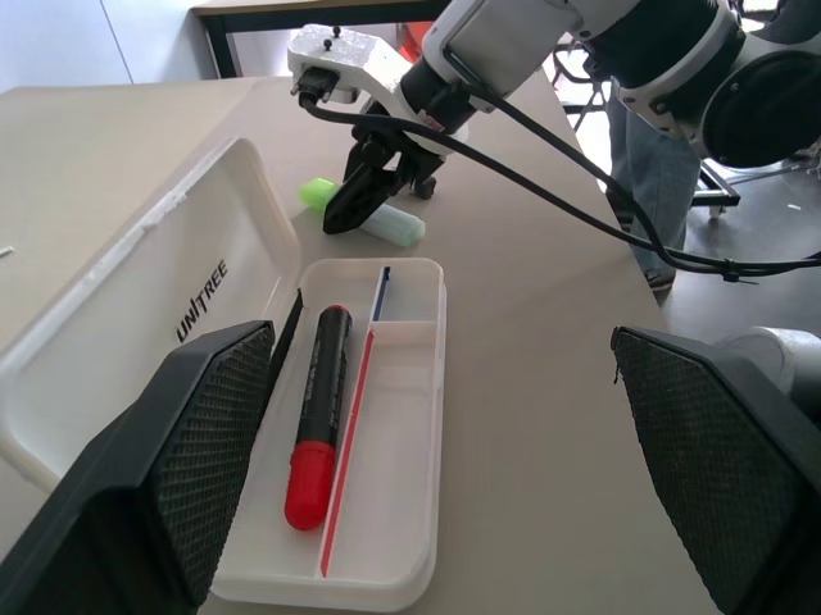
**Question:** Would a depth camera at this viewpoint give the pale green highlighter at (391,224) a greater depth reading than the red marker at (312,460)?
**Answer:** Yes.

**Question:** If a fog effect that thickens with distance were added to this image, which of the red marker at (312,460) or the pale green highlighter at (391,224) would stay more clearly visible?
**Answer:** The red marker.

